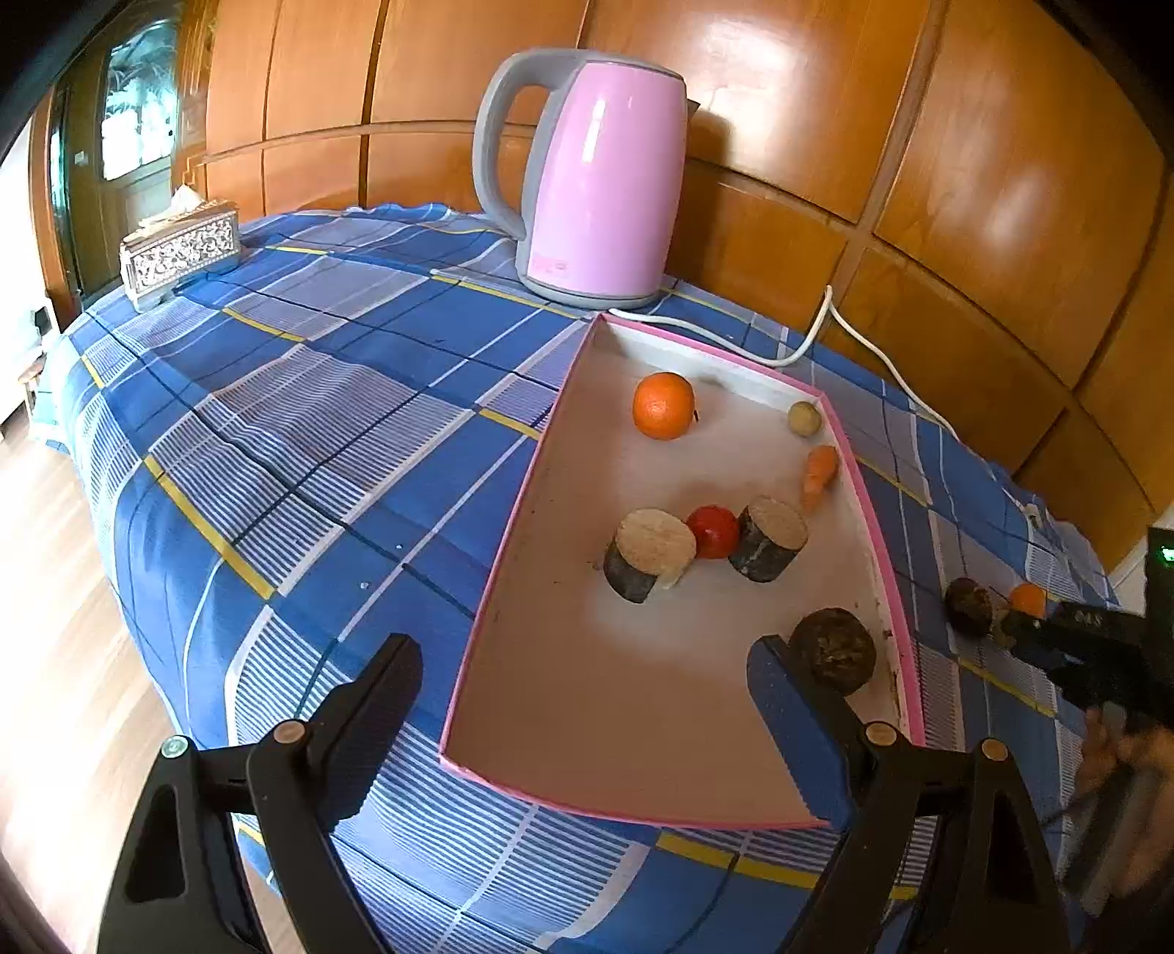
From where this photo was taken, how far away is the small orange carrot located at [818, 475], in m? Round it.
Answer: 0.26 meters
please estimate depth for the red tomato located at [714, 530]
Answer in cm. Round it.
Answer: 19 centimeters
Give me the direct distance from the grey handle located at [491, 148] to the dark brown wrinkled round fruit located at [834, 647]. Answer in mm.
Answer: 410 millimeters
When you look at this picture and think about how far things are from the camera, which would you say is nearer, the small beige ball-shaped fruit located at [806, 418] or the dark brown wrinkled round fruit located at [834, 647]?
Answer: The dark brown wrinkled round fruit
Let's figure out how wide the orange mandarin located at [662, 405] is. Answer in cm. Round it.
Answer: 4 centimeters
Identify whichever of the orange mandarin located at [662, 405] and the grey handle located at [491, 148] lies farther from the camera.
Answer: The grey handle
